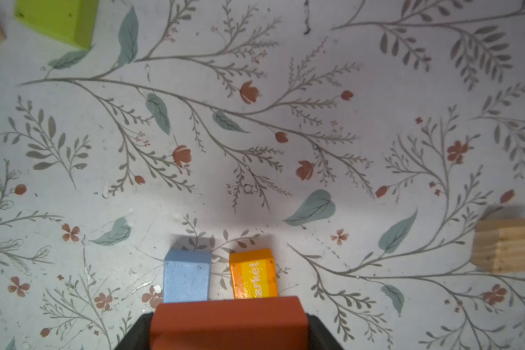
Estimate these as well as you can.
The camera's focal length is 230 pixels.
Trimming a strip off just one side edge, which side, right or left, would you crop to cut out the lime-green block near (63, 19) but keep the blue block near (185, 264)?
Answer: Left
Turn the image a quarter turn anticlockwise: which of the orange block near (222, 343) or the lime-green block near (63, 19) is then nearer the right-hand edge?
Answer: The orange block
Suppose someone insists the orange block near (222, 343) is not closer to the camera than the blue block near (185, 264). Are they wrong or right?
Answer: Wrong
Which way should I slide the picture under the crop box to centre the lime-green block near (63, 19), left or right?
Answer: Right
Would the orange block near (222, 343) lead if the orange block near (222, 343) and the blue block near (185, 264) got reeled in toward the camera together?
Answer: Yes
